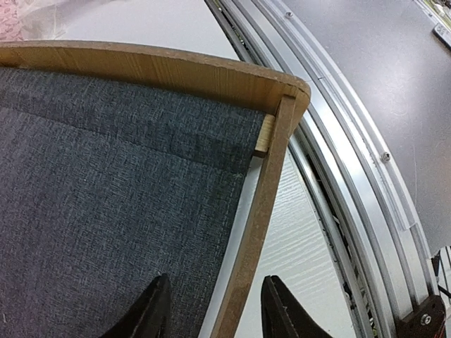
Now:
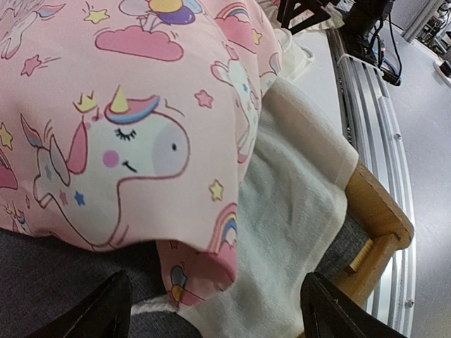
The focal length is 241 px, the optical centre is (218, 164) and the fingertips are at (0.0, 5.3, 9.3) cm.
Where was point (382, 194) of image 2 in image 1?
[237, 67]
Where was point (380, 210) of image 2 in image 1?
[251, 83]
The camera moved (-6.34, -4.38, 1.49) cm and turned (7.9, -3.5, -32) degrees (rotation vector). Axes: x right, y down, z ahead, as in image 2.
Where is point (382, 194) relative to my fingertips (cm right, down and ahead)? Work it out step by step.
Same point in image 1: (237, 67)
Lens distortion: too large to triangulate
Estimated depth ~ 13.9 cm
Right of the camera ~ 11.3 cm
Down from the camera ~ 2.1 cm
From the fingertips = (right, down, depth) - fingertips = (11.3, 2.1, 13.9) - (0.0, 5.3, 9.3) = (11.3, -3.2, 4.6) cm
If I closed now, would that point be between the fingertips? no
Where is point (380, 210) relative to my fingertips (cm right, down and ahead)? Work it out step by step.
Same point in image 1: (251, 83)
Lens distortion: too large to triangulate
Estimated depth ~ 14.2 cm
Right of the camera ~ 11.5 cm
Down from the camera ~ 3.3 cm
From the fingertips = (right, down, depth) - fingertips = (11.5, 3.3, 14.2) - (0.0, 5.3, 9.3) = (11.5, -2.0, 4.9) cm
If I closed now, would that point be between the fingertips? no
